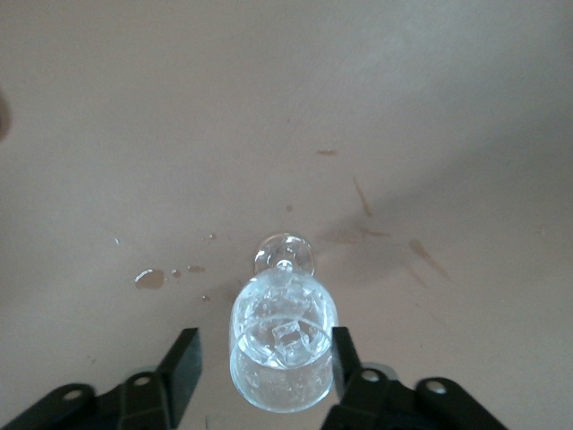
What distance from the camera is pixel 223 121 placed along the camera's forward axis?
0.365m

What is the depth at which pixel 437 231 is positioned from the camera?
1.271 ft

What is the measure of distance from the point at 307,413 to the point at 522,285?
0.983 ft

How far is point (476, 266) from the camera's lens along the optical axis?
0.395 meters

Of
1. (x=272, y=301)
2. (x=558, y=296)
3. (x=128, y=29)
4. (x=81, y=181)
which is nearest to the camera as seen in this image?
(x=272, y=301)

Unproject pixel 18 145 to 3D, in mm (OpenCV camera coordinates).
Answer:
(-290, -76, 368)

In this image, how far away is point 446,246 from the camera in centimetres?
39.1

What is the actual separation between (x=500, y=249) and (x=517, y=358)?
0.466 ft

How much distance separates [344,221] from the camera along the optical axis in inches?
15.16

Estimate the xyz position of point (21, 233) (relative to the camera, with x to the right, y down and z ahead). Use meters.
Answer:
(-0.299, 0.019, 0.385)

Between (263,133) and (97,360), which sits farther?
(97,360)

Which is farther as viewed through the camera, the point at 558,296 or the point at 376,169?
the point at 558,296

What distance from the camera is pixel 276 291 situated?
0.591 feet

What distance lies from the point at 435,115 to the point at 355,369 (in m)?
0.323

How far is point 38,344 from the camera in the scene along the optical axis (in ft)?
1.340

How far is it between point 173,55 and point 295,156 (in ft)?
0.533

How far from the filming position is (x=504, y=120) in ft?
1.202
